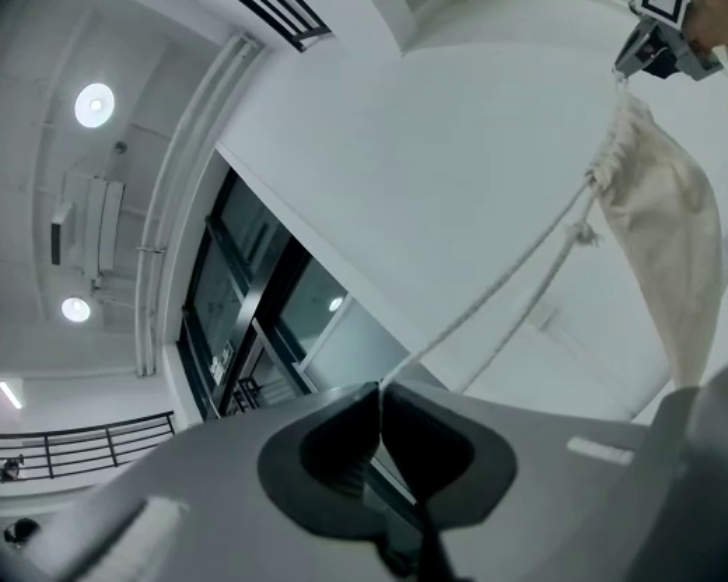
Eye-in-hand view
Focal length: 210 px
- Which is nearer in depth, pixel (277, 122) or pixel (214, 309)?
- pixel (277, 122)
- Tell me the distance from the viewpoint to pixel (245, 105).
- 175 centimetres
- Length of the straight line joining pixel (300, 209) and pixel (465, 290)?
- 91 centimetres
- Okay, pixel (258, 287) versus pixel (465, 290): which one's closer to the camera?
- pixel (465, 290)
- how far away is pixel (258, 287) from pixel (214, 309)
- 173 centimetres
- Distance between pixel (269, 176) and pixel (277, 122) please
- 52 centimetres
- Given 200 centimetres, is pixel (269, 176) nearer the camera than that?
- yes
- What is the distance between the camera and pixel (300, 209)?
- 107 centimetres
